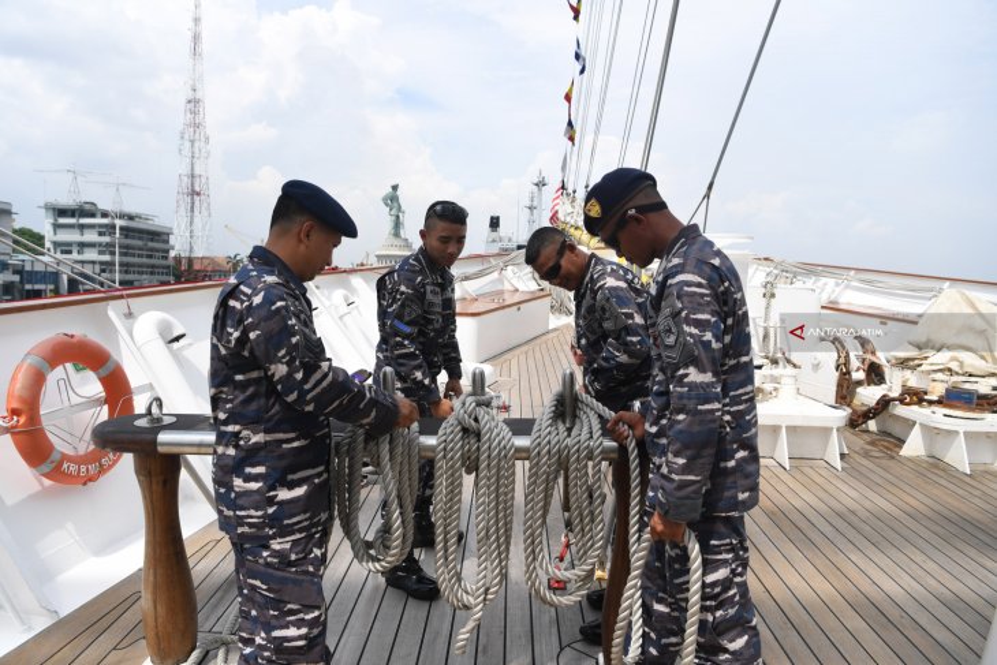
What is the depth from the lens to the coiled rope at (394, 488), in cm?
166.5
